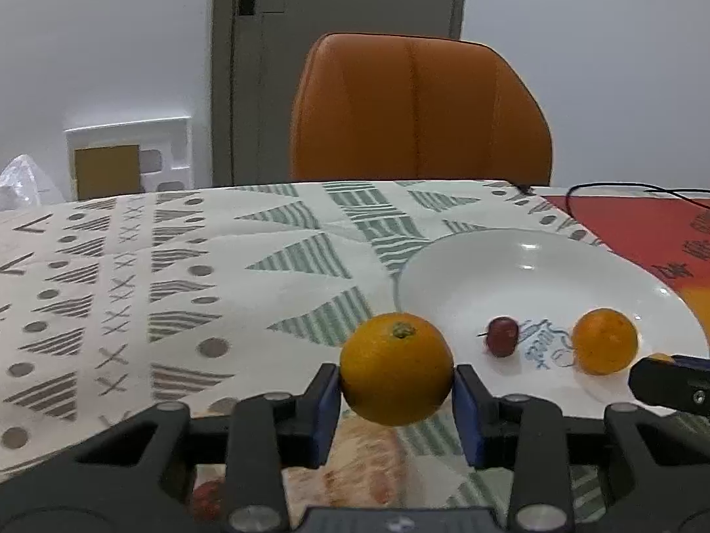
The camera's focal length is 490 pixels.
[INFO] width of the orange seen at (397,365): 3.4 cm
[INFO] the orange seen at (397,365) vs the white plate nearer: The orange
